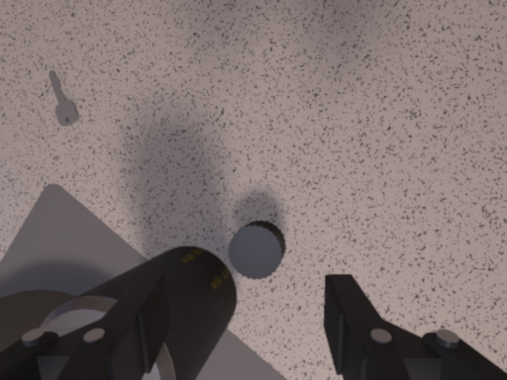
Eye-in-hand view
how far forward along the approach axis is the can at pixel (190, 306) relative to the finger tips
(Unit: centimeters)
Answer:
4.8
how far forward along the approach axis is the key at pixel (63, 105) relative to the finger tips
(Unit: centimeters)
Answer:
16.4
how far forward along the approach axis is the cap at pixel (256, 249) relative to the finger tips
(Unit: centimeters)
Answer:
9.5
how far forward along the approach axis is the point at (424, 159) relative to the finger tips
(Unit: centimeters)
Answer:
11.2
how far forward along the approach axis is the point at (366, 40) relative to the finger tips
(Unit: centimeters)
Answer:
13.3
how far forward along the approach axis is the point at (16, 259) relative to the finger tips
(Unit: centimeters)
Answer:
15.1
